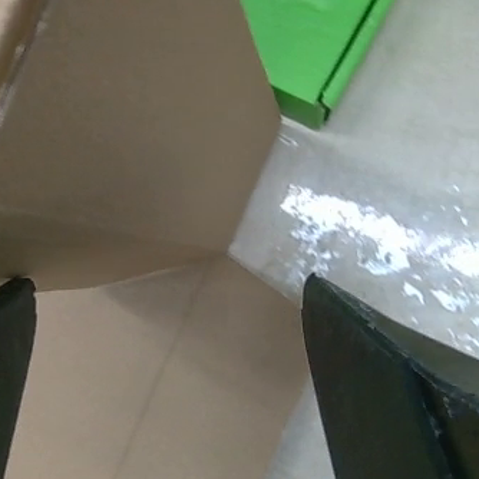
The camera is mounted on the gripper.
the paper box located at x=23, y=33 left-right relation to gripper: left
